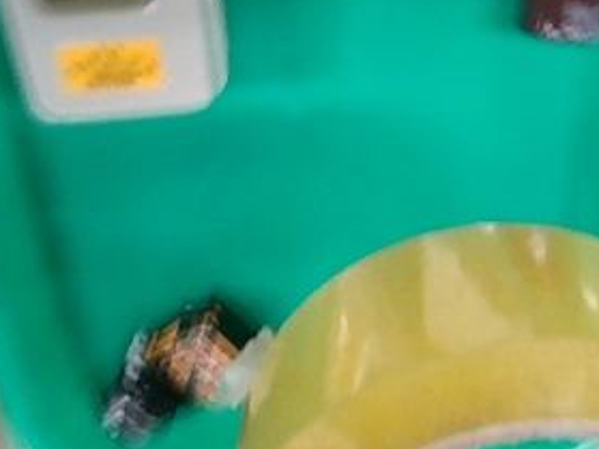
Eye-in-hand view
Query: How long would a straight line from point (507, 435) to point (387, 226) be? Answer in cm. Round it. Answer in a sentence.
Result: The vector from point (507, 435) to point (387, 226) has a length of 21 centimetres.
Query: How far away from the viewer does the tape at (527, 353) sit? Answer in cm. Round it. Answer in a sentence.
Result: The z-distance from the camera to the tape at (527, 353) is 12 centimetres.
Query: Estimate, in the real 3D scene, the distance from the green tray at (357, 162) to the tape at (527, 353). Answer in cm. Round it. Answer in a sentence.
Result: The 3D distance between the green tray at (357, 162) and the tape at (527, 353) comes to 20 centimetres.
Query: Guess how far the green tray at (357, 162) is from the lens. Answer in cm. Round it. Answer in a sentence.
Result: Looking through the camera, the green tray at (357, 162) is about 31 centimetres away.
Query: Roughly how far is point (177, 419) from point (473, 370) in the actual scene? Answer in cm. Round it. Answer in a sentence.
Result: Taking depth into account, point (177, 419) and point (473, 370) are 27 centimetres apart.
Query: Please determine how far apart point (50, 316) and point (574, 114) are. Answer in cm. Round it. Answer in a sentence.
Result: The direct distance between point (50, 316) and point (574, 114) works out to 22 centimetres.
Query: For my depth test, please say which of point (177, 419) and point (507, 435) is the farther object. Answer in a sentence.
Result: Between point (177, 419) and point (507, 435), the one lying at greater depth is point (177, 419).
